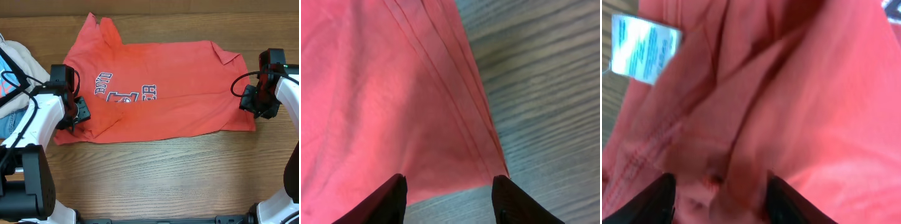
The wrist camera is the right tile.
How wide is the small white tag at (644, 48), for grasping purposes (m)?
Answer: 0.033 metres
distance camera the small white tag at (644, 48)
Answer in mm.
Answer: 111 millimetres
